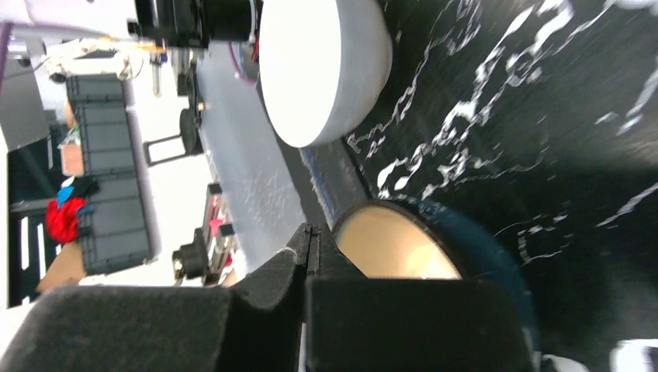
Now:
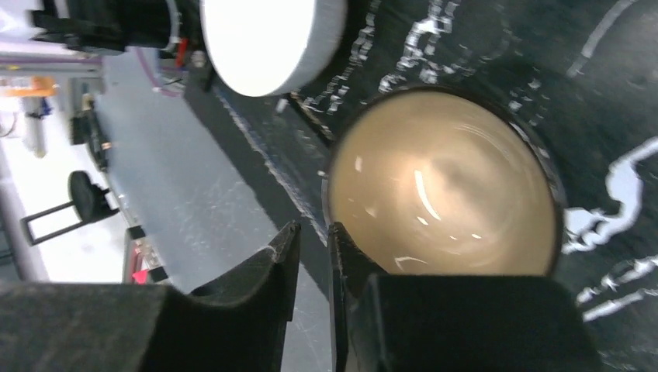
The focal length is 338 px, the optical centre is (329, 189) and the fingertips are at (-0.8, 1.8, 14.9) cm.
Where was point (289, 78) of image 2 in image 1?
[324, 130]
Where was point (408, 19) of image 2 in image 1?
[450, 96]
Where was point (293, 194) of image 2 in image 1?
[328, 216]
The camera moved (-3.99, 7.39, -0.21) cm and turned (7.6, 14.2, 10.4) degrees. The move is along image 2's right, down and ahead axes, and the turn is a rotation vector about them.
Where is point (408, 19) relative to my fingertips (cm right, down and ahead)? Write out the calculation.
In image 1: (450, 96)
Lens distortion: small
Without the rotation = (450, 96) rotated by (-7.6, -14.2, -10.4) degrees = (347, 135)
Shift in y = 135 - 19 = 116 px
Pixels from centre = 135 - 189 = -54 px
Depth = (focal length · move down - pixels from centre · move ahead) / shift = (338 · 7.39 - (-54) · (-0.21)) / 116 = (2497.82 - 11.34) / 116 = 2486.48 / 116 = 21.4 cm
Right of the camera = (x - centre x) · depth / focal length = (408 - 329) · 21.4 / 338 = 5.0 cm
Down from the camera = (y - centre y) · depth / focal length = (19 - 189) · 21.4 / 338 = -10.8 cm
From the fingertips = (right, down, depth) - fingertips = (5.0, -10.8, 21.4) - (-0.8, 1.8, 14.9) = (5.8, -12.6, 6.5) cm
Between the fingers? no
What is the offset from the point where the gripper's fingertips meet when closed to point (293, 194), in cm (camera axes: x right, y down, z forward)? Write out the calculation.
In image 1: (328, 216)
Lens distortion: small
Without the rotation = (328, 216) rotated by (-7.6, -14.2, -10.4) degrees = (251, 271)
Shift in y = 271 - 194 = 77 px
Pixels from centre = 271 - 189 = 82 px
Depth = (focal length · move down - pixels from centre · move ahead) / shift = (338 · 7.39 - 82 · (-0.21)) / 77 = (2497.82 - (-17.22)) / 77 = 2515.04 / 77 = 32.7 cm
Right of the camera = (x - centre x) · depth / focal length = (293 - 329) · 32.7 / 338 = -3.5 cm
Down from the camera = (y - centre y) · depth / focal length = (194 - 189) · 32.7 / 338 = 0.5 cm
From the fingertips = (right, down, depth) - fingertips = (-3.5, 0.5, 32.7) - (-0.8, 1.8, 14.9) = (-2.7, -1.3, 17.8) cm
Between the fingers? no
